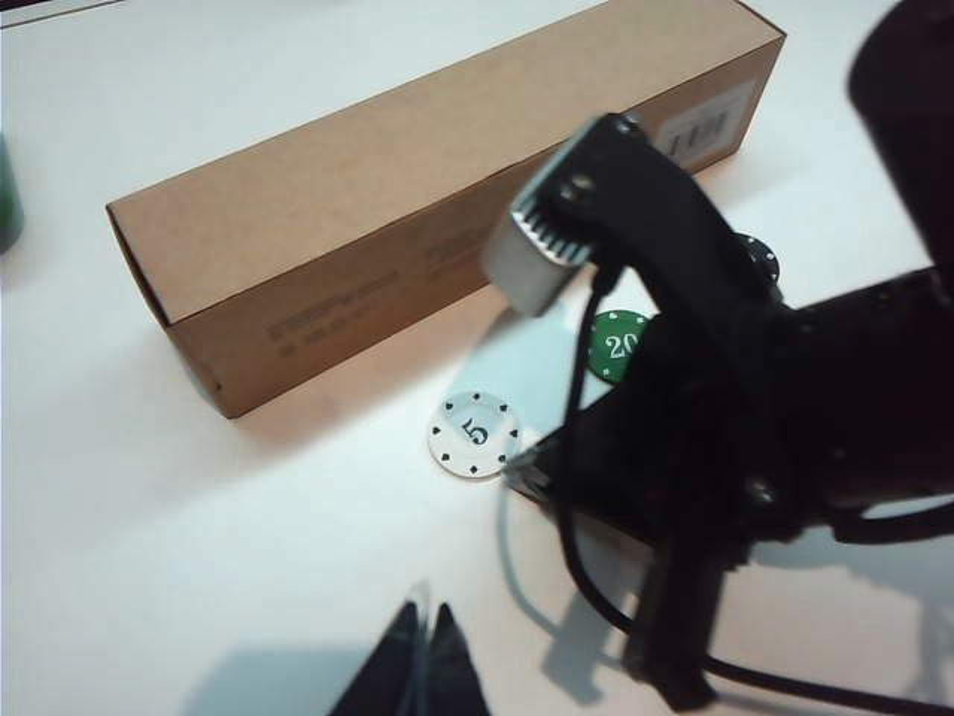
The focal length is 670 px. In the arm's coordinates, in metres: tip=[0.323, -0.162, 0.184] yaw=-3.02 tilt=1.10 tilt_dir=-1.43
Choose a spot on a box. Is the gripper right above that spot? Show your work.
Box: at (279, 257)
Spot straight below the gripper: below the image
Error right in the image ≈ -0.069 m
Error up in the image ≈ 0.139 m
Image right, in the arm's axes = (cos(yaw), sin(yaw)) = (cos(-3.02), sin(-3.02)) = (-0.993, -0.121)
Image up, in the arm's axes = (-sin(yaw), cos(yaw)) = (0.121, -0.993)
Move = error right * image right + error up * image up = -0.069 * (-0.993, -0.121) + 0.139 * (0.121, -0.993) = (0.085, -0.130) m
Target = tip + move = (0.323, -0.162) + (0.085, -0.130) = (0.408, -0.292) m
Length of the move = sqrt(0.085^2 + (-0.130)^2) = 0.155 m
Lined up (within 0.02 m)? 0.155 >= 0.02, so no
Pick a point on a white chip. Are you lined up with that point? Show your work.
White chip: at (474, 428)
Spot straight below the gripper: below the image
Error right in the image ≈ -0.001 m
Error up in the image ≈ 0.112 m
Image right, in the arm's axes = (cos(yaw), sin(yaw)) = (cos(-3.02), sin(-3.02)) = (-0.993, -0.121)
Image up, in the arm's axes = (-sin(yaw), cos(yaw)) = (0.121, -0.993)
Move = error right * image right + error up * image up = -0.001 * (-0.993, -0.121) + 0.112 * (0.121, -0.993) = (0.015, -0.111) m
Target = tip + move = (0.323, -0.162) + (0.015, -0.111) = (0.338, -0.273) m
Length of the move = sqrt(0.015^2 + (-0.111)^2) = 0.112 m
Lined up (within 0.02 m)? 0.112 >= 0.02, so no
